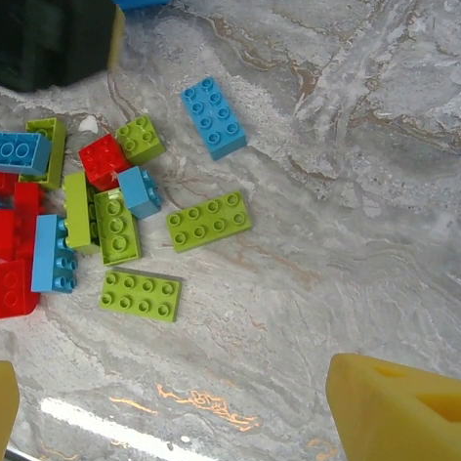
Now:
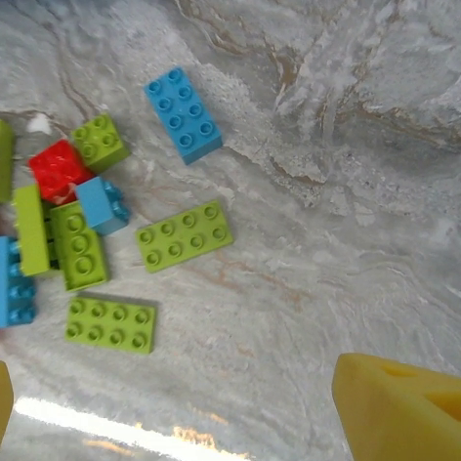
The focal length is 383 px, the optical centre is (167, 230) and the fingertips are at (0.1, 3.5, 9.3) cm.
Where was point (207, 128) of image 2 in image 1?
[233, 128]
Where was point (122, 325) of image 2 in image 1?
[150, 296]
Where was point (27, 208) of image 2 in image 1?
[75, 192]
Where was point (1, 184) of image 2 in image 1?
[54, 172]
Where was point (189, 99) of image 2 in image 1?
[219, 103]
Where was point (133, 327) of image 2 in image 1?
[159, 298]
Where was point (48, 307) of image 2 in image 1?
[86, 279]
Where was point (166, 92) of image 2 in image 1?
[199, 97]
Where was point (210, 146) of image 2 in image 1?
[235, 144]
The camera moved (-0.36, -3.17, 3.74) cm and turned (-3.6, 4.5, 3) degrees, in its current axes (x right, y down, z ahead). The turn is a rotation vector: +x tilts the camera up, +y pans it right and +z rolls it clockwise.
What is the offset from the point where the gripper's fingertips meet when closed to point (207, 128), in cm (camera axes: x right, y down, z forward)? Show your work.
Match in image 1: (233, 128)
Lens distortion: small
Without the rotation = (233, 128) rotated by (3.6, -4.5, -3) degrees = (197, 100)
Parallax in y = 100 − 128 = -28 px
Pixels from centre = 100 − 230 = -130 px
Depth = (focal length × move down − pixels from centre × move ahead) ÷ parallax = (383 × (-3.17) − (-130) × 3.74) ÷ (-28) = (-1214.11 − (-486.2)) ÷ (-28) = -727.91 ÷ (-28) = 26.0 cm
Right of the camera = (x − centre x) × depth ÷ focal length = (207 − 167) × 26.0 ÷ 383 = 2.7 cm
Down from the camera = (y − centre y) × depth ÷ focal length = (128 − 230) × 26.0 ÷ 383 = -6.9 cm
Offset = (right, down, depth) − fingertips = (2.7, -6.9, 26.0) − (0.1, 3.5, 9.3) = (2.6, -10.4, 16.7) cm
Between the fingers? no
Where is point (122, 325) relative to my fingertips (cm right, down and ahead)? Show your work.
Match in image 1: (150, 296)
Lens distortion: small
Without the rotation = (150, 296) rotated by (3.6, -4.5, -3) degrees = (123, 273)
Parallax in y = 273 − 325 = -52 px
Pixels from centre = 273 − 230 = 43 px
Depth = (focal length × move down − pixels from centre × move ahead) ÷ parallax = (383 × (-3.17) − 43 × 3.74) ÷ (-52) = (-1214.11 − 160.82) ÷ (-52) = -1374.93 ÷ (-52) = 26.4 cm
Right of the camera = (x − centre x) × depth ÷ focal length = (122 − 167) × 26.4 ÷ 383 = -3.1 cm
Down from the camera = (y − centre y) × depth ÷ focal length = (325 − 230) × 26.4 ÷ 383 = 6.5 cm
Offset = (right, down, depth) − fingertips = (-3.1, 6.5, 26.4) − (0.1, 3.5, 9.3) = (-3.2, 3.0, 17.1) cm
Between the fingers? no
